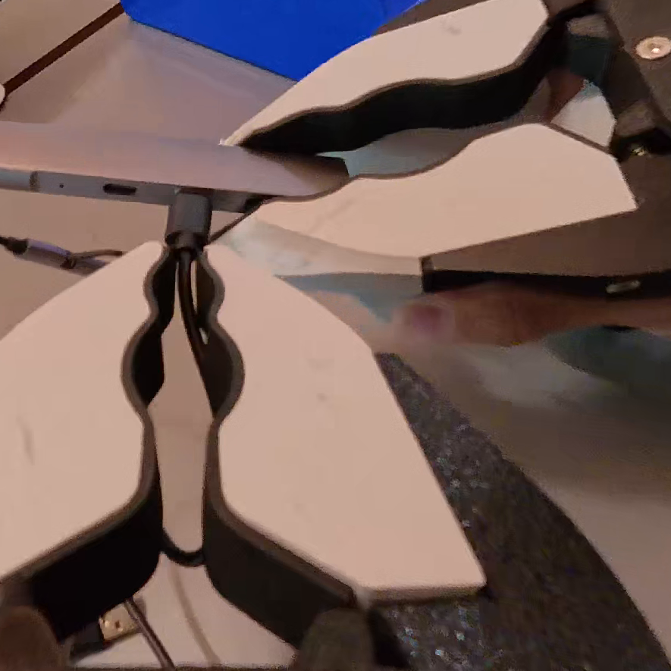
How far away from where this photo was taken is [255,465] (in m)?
0.076

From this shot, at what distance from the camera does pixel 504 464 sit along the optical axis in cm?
8.5

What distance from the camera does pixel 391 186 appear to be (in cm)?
14.6

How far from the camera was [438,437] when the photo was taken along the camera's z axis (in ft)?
0.283

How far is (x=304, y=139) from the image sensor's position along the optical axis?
166 mm

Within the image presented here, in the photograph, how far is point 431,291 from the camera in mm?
150

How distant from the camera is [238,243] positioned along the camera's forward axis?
0.153 m
